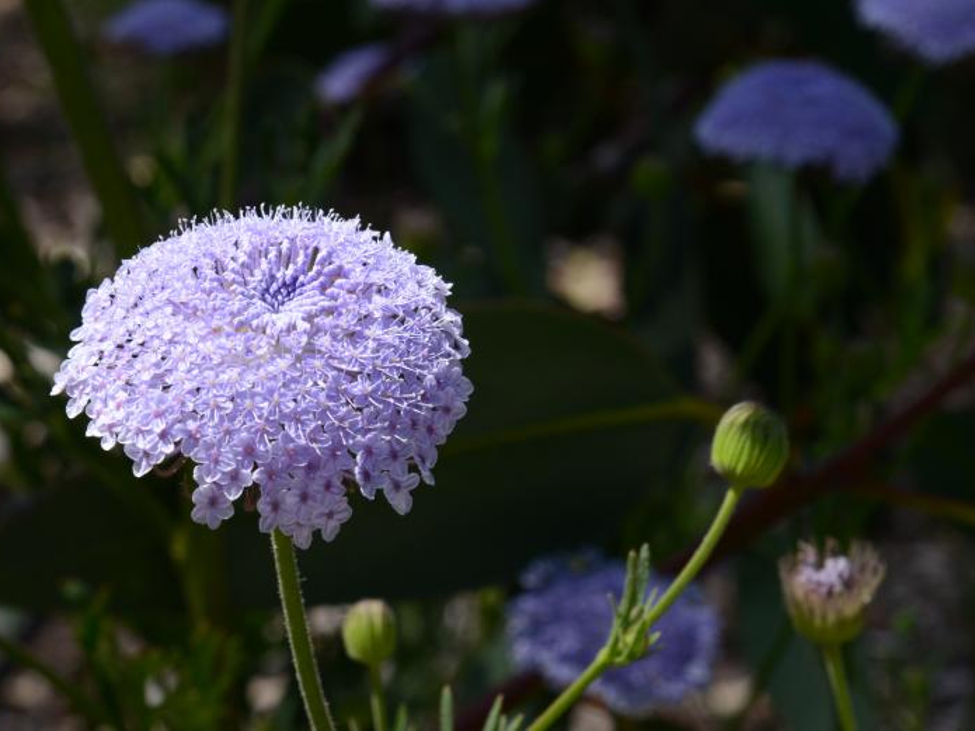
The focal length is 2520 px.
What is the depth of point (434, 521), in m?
0.407
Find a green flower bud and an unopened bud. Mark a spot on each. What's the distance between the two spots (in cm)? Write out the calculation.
Green flower bud: pixel (829, 589), depth ~ 30.7 cm
Unopened bud: pixel (749, 446), depth ~ 29.2 cm
Gap across the image ~ 2.2 cm
Depth gap = 30.7 - 29.2 = 1.5 cm
Distance = sqrt(gap across the image**2 + depth gap**2) = sqrt(2.2**2 + 1.5**2) = 2.7 cm
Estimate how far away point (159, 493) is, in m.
0.390
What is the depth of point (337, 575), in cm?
39.0
